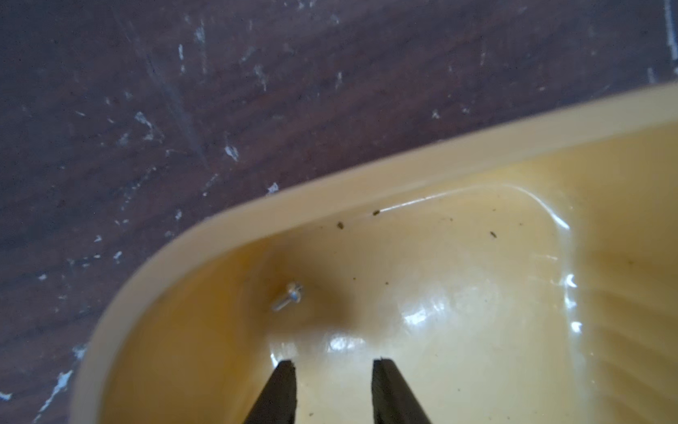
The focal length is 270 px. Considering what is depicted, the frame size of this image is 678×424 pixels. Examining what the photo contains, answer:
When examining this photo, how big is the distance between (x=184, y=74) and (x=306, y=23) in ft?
0.158

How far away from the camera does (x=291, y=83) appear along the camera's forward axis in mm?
103

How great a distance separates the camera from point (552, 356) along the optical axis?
0.405 feet

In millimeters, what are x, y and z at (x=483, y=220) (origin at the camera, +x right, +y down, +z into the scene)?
(59, 4, 114)

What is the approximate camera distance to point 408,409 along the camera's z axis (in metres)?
0.069

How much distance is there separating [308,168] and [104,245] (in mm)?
89

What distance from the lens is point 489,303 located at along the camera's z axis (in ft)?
0.389

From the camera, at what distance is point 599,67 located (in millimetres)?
107

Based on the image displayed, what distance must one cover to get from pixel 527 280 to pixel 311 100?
113 mm

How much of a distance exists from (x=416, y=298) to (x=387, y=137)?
64 millimetres

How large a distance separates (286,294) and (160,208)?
60 millimetres

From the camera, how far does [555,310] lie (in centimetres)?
12.1

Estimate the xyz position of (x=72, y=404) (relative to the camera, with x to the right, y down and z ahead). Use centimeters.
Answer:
(-12.0, 8.1, 11.6)

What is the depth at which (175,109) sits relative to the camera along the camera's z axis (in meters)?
0.102

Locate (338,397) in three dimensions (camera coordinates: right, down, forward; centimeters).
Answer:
(0.0, 7.7, 11.9)

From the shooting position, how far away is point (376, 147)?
0.107m

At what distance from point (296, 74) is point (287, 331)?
97 millimetres

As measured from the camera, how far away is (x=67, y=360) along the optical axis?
0.373 ft
